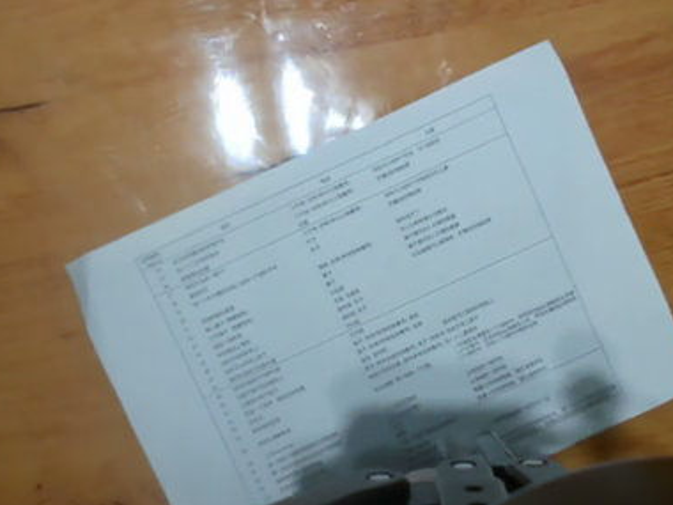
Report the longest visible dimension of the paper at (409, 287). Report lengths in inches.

11.7 in

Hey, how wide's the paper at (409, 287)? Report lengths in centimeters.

17.4 cm

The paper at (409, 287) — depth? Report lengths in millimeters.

449 mm

